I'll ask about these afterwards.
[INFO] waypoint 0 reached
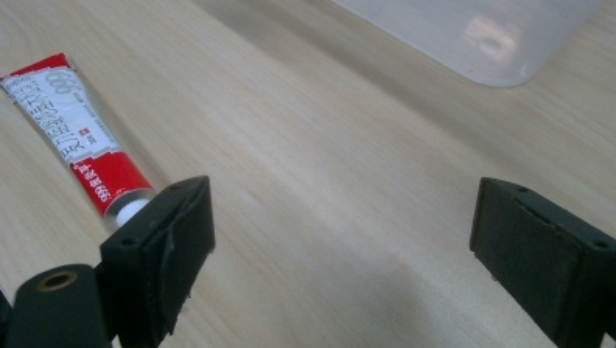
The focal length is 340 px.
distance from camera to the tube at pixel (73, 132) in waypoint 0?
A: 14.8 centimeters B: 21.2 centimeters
A
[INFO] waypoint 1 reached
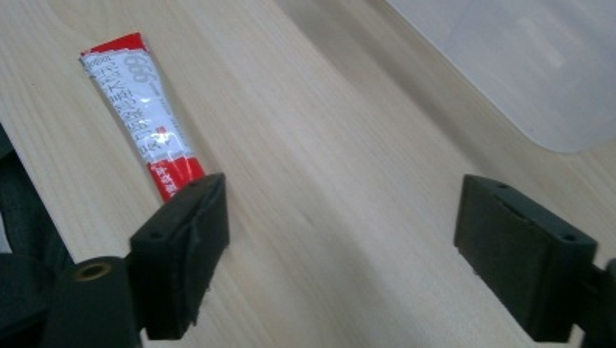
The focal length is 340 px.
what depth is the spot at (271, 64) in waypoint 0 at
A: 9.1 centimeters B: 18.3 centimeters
B
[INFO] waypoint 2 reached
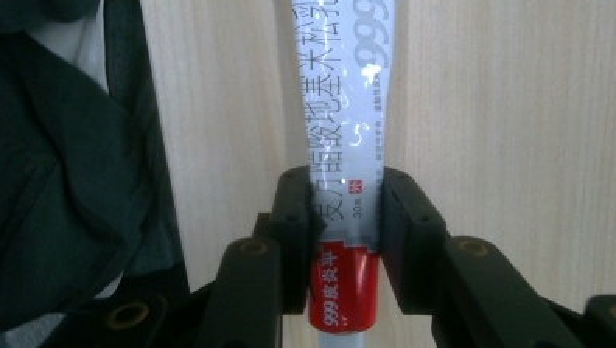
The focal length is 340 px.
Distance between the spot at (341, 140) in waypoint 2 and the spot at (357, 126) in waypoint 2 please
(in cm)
0.5 centimeters
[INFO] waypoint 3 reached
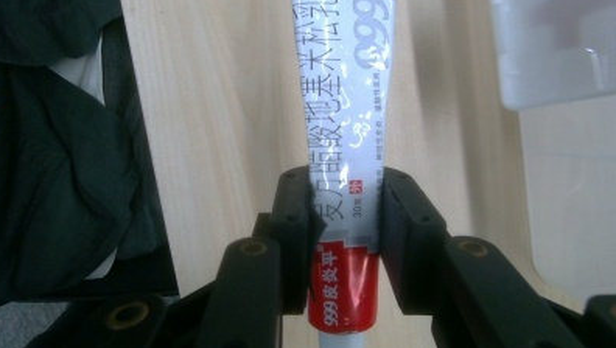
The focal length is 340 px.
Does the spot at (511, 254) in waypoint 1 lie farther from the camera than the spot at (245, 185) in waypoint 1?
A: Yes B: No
B
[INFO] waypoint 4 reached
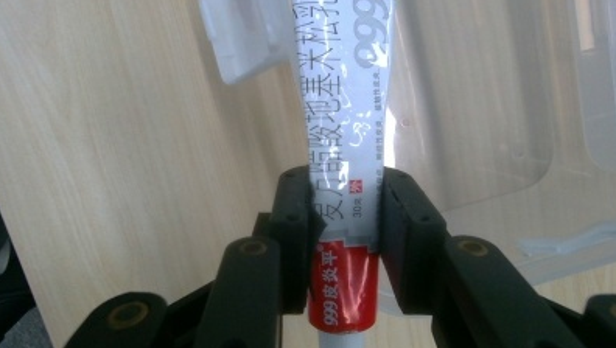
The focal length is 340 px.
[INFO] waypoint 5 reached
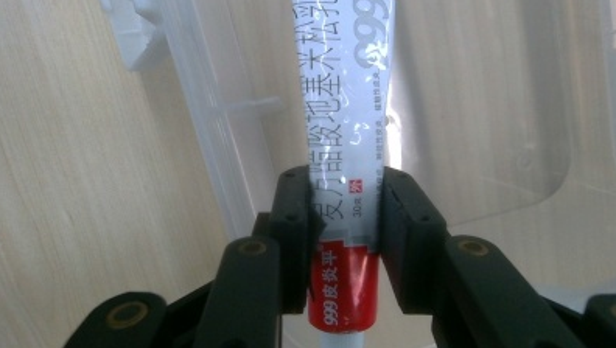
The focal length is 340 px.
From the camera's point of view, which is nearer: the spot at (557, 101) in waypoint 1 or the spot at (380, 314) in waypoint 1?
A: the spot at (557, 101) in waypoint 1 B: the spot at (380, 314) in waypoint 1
B
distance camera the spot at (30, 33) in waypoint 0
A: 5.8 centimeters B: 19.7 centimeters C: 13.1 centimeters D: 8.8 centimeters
B
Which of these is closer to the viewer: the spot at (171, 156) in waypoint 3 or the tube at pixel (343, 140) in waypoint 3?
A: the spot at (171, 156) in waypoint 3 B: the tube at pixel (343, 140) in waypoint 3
B
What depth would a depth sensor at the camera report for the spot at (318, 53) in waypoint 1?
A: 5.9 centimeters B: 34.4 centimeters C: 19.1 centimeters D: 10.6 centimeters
C
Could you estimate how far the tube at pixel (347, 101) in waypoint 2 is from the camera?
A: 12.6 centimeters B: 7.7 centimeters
B
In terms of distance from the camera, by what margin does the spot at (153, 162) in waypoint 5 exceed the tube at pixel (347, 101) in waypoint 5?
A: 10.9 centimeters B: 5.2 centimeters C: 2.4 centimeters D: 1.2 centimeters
A
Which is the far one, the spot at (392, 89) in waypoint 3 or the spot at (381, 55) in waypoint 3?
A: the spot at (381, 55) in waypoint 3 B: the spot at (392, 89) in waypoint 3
B
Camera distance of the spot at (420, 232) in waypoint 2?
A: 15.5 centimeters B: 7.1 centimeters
B
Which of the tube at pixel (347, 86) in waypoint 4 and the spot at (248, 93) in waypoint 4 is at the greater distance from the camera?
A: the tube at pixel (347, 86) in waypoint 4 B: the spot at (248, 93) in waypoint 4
B
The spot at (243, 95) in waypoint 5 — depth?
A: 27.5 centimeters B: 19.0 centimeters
B
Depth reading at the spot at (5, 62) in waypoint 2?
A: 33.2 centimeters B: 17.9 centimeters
B
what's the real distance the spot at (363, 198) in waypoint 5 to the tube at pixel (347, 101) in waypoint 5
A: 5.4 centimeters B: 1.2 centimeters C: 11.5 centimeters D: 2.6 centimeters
D
